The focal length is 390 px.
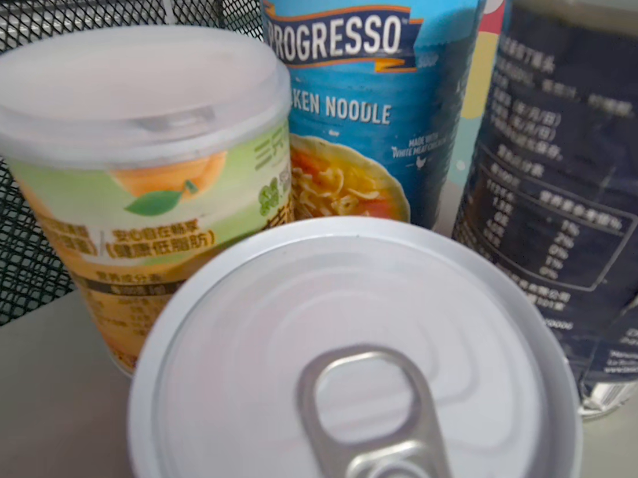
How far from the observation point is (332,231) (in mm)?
93

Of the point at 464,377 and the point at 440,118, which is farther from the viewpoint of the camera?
the point at 440,118

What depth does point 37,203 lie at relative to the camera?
94 millimetres

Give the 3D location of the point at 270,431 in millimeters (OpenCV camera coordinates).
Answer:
(-7, 29, 61)

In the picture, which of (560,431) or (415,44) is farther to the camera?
(415,44)

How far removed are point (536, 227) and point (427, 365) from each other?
0.154 ft

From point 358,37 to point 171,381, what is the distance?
0.346 feet

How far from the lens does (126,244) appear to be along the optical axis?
3.75 inches

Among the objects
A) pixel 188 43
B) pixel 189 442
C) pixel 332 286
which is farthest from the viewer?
pixel 188 43

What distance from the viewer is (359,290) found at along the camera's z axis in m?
0.08

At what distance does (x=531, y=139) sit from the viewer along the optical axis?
0.282 feet

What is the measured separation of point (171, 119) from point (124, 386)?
0.302 feet

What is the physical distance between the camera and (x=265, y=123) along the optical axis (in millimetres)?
96

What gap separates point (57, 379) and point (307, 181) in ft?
0.36

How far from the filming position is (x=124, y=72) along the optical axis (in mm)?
101

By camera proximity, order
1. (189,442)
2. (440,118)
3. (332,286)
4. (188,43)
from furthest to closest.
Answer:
1. (440,118)
2. (188,43)
3. (332,286)
4. (189,442)

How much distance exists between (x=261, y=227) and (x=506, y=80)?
7.0cm

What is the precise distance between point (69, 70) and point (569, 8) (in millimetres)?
113

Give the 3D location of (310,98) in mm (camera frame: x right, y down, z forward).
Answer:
(-2, -46, 139)

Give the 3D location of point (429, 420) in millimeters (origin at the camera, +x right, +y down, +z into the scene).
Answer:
(18, 28, 62)

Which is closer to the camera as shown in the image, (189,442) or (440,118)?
(189,442)

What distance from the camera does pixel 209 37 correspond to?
0.12 meters

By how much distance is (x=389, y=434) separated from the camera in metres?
0.06
